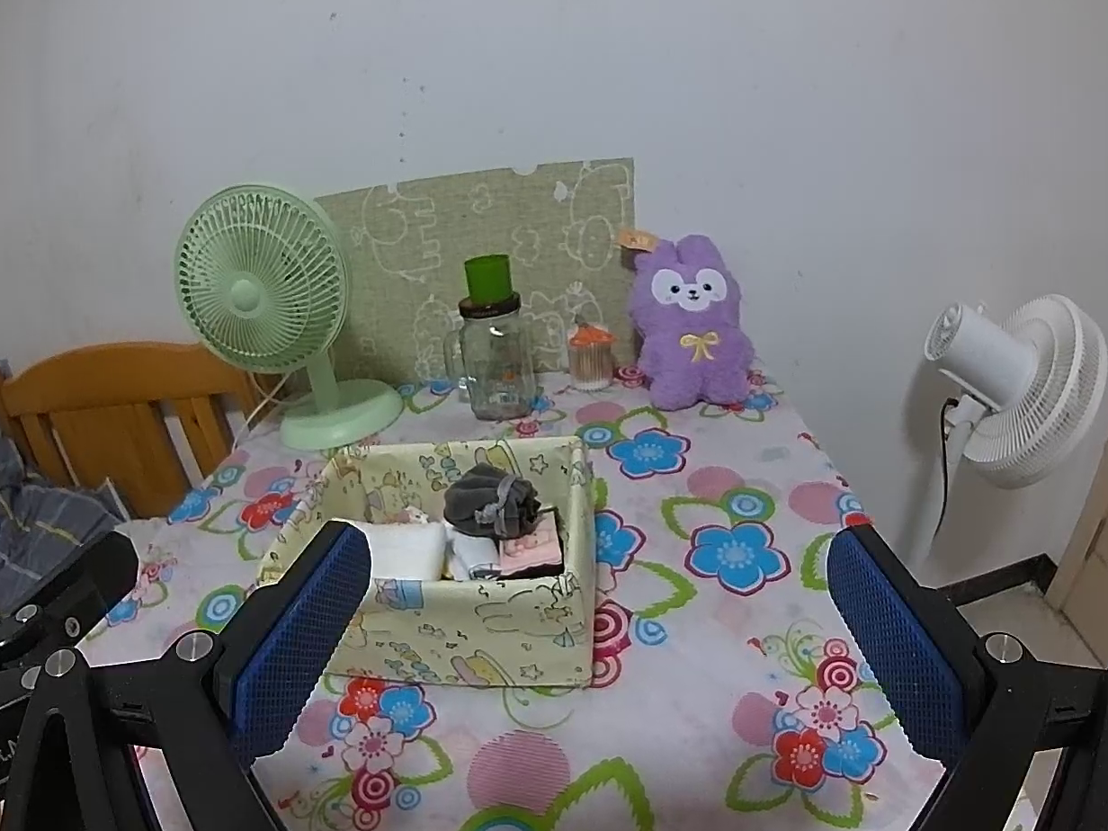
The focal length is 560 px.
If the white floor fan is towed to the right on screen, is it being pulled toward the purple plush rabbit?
No.

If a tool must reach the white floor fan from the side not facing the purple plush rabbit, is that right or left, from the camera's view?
Right.

